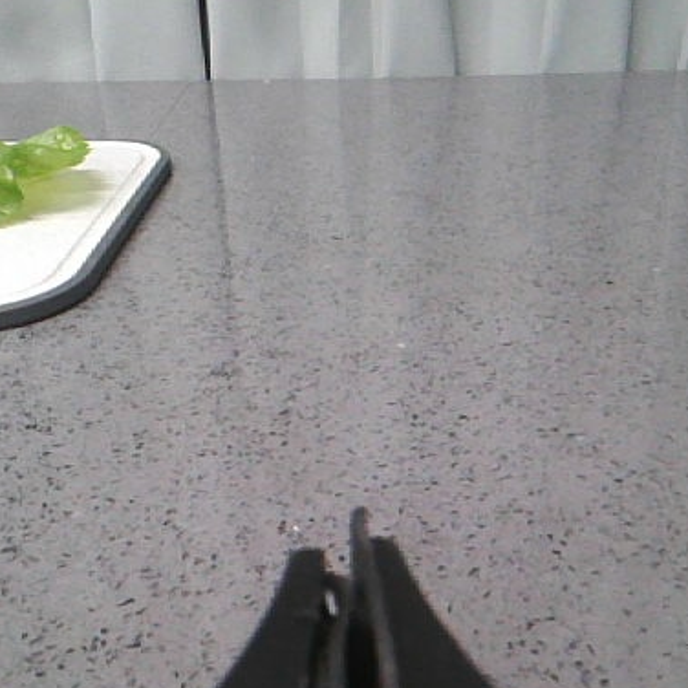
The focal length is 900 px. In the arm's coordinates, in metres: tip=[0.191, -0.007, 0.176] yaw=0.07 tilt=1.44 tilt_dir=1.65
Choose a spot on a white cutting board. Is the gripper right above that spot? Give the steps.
White cutting board: at (8, 275)
Going straight down, the gripper lands: below the picture
Gap right in the picture ~ -0.142 m
Gap up in the picture ~ 0.263 m
Picture right, in the arm's axes = (cos(yaw), sin(yaw)) = (cos(0.07), sin(0.07)) = (0.998, 0.070)
Picture up, in the arm's axes = (-sin(yaw), cos(yaw)) = (-0.070, 0.998)
Move = gap right * picture right + gap up * picture up = -0.142 * (0.998, 0.070) + 0.263 * (-0.070, 0.998) = (-0.160, 0.253) m
Target = tip + move = (0.191, -0.007) + (-0.160, 0.253) = (0.031, 0.246) m
Length of the move = sqrt((-0.160)**2 + 0.253**2) = 0.299 m
Lined up (within 0.02 m)? 0.299 >= 0.02, so no
